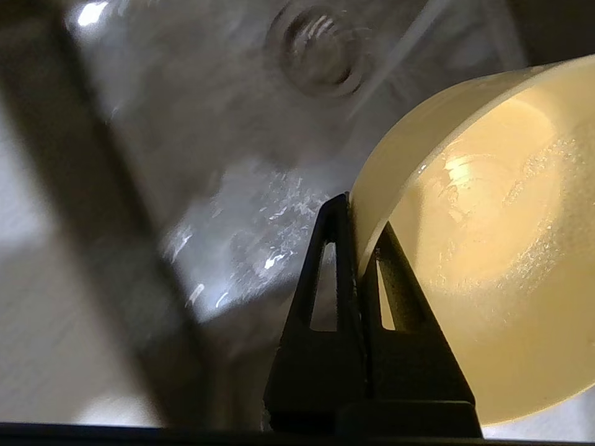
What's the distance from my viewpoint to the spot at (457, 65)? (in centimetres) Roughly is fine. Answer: 42 centimetres or so.
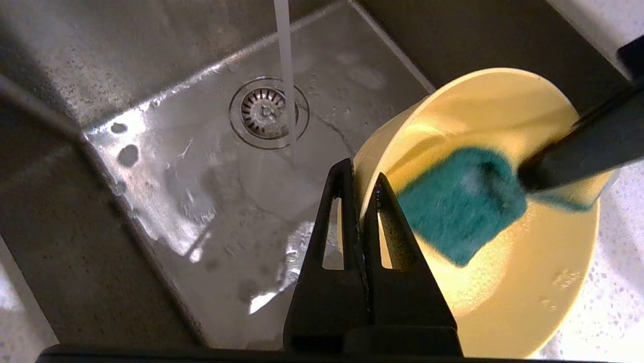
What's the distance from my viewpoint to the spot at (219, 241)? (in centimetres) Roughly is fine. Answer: 38 centimetres or so.
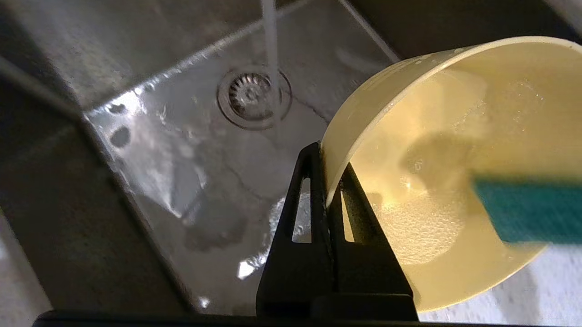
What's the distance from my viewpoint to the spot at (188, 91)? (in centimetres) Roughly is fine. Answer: 39 centimetres or so.
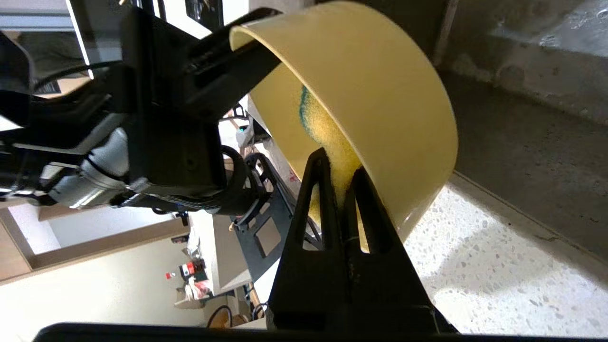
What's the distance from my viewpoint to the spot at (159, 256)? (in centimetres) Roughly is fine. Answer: 348 centimetres or so.
